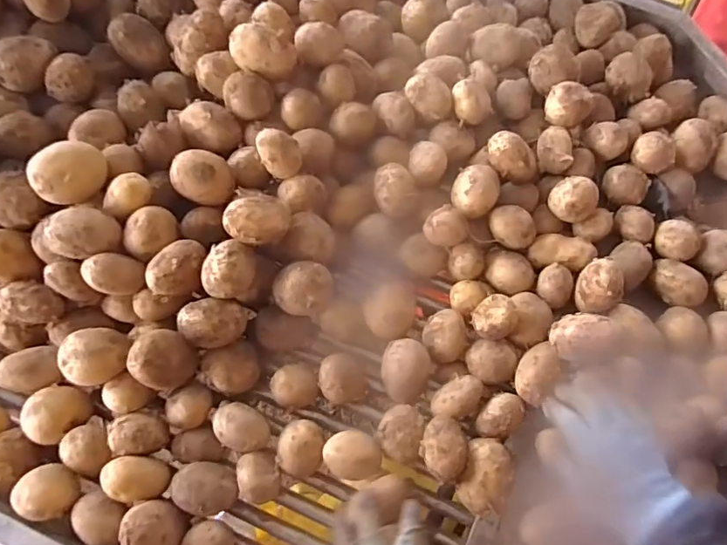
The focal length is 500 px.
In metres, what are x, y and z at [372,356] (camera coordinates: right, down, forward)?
(0.013, 0.102, 0.593)

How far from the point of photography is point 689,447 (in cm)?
50.4

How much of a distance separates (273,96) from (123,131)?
7.32 inches

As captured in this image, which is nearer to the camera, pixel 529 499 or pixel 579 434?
pixel 579 434

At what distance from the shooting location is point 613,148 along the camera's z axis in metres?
0.642

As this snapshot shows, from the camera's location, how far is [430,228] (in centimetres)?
58.2

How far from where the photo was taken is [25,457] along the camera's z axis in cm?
54.5

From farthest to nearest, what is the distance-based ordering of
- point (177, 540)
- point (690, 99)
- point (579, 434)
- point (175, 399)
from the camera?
1. point (690, 99)
2. point (175, 399)
3. point (177, 540)
4. point (579, 434)

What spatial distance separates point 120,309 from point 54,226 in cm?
10.5

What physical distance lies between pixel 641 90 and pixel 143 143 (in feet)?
2.151

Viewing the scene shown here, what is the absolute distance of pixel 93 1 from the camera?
737 millimetres

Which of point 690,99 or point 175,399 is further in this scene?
point 690,99

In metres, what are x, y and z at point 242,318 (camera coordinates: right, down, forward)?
(-0.131, 0.054, 0.568)

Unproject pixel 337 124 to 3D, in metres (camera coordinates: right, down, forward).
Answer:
(-0.028, -0.177, 0.634)

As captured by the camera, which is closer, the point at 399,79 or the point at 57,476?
the point at 57,476

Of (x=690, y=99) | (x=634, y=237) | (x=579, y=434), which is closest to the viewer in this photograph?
(x=579, y=434)

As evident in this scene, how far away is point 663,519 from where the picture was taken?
13.95 inches

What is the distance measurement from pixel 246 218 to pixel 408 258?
193 mm

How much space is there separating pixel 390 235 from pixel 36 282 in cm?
39.3

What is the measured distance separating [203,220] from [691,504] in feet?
1.824

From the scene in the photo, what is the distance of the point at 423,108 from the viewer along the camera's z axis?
64.8 centimetres

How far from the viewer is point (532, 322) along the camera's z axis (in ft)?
1.841

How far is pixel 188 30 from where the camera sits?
660 millimetres
